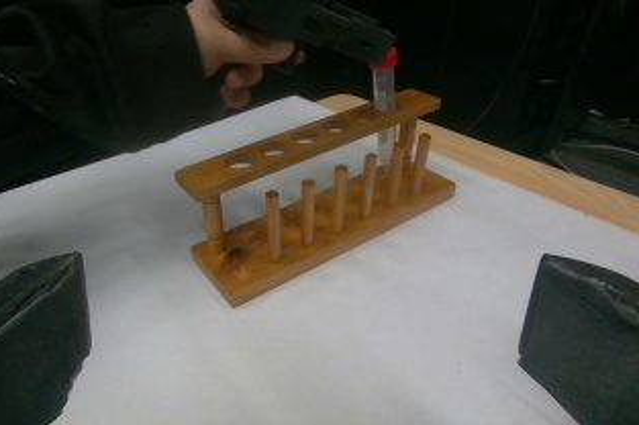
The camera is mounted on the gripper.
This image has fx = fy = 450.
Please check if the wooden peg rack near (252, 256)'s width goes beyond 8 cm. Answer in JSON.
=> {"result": true}
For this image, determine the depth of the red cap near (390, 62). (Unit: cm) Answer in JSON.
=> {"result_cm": 34.7}
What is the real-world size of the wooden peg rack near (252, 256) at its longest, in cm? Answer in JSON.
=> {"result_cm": 19.4}
